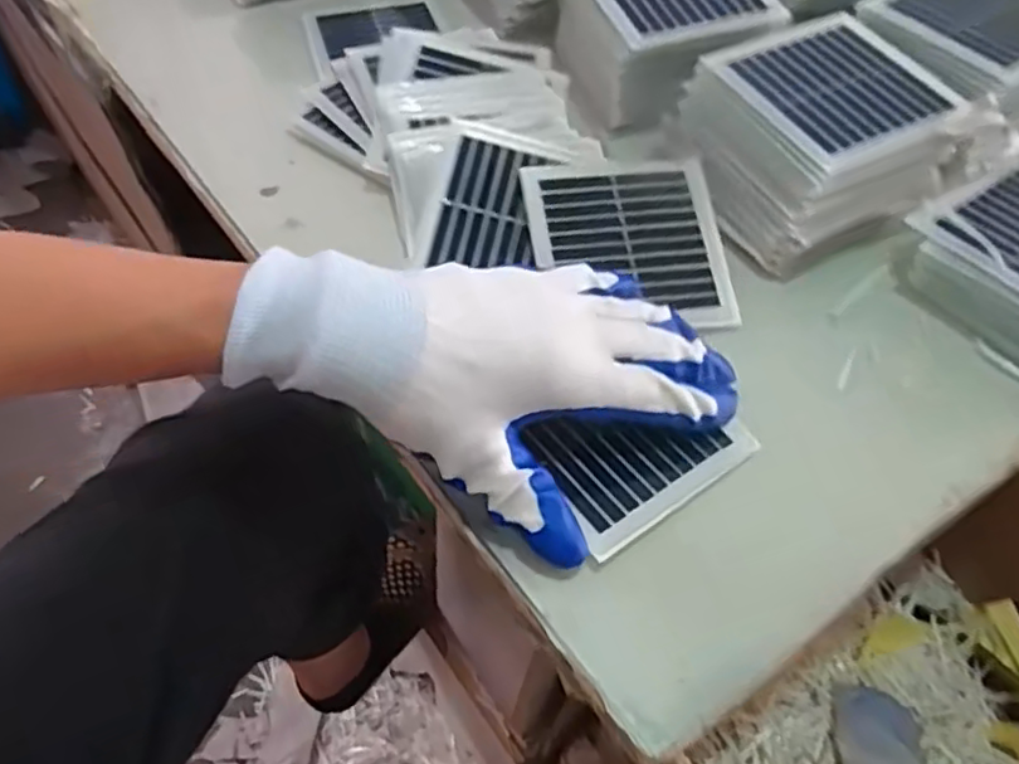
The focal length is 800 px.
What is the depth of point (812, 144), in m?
0.380
